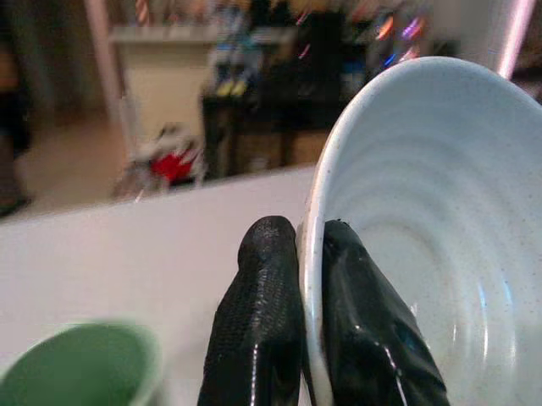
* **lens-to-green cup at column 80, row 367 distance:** 21.9 cm
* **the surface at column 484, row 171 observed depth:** 14.3 cm
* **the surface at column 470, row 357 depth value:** 14.0 cm
